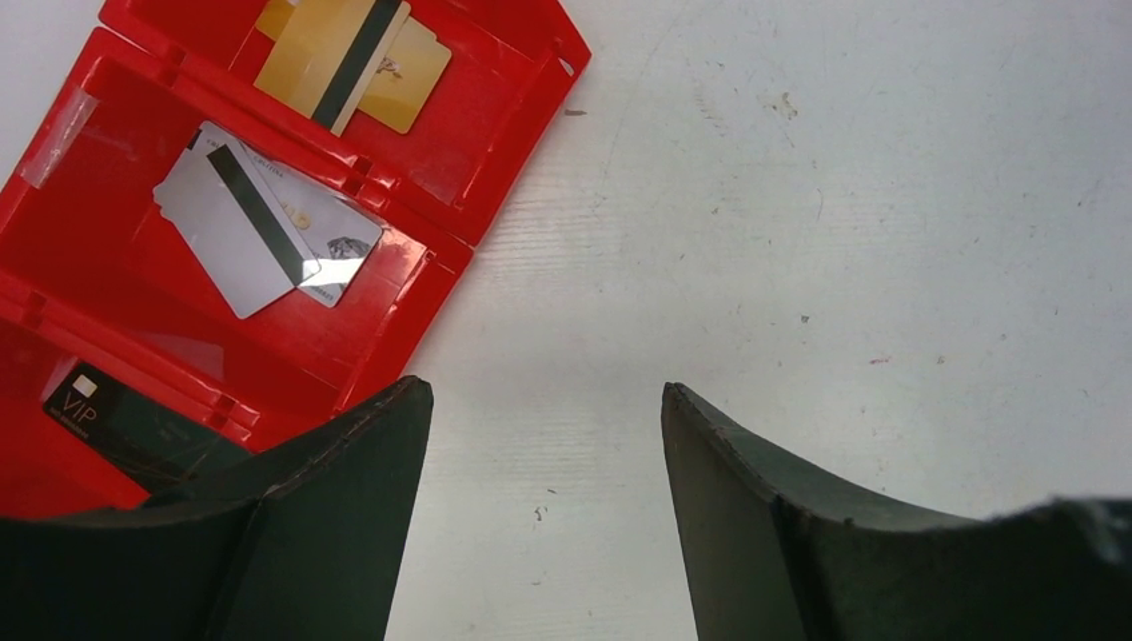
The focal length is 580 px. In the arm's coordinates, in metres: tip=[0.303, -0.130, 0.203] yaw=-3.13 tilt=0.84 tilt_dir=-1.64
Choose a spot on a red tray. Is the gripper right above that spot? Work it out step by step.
Red tray: at (111, 303)
Where the gripper would land: (528, 340)
Offset right in the picture ≈ -0.200 m
Offset up in the picture ≈ 0.019 m
Picture right, in the arm's axes = (cos(yaw), sin(yaw)) = (cos(-3.13), sin(-3.13)) = (-1.000, -0.012)
Picture up, in the arm's axes = (-sin(yaw), cos(yaw)) = (0.012, -1.000)
Move = offset right * picture right + offset up * picture up = -0.200 * (-1.000, -0.012) + 0.019 * (0.012, -1.000) = (0.200, -0.017) m
Goal = tip + move = (0.303, -0.130) + (0.200, -0.017) = (0.503, -0.147) m
Length of the move = sqrt(0.200^2 + (-0.017)^2) = 0.201 m
Lined up (within 0.02 m)? 0.201 >= 0.02, so no
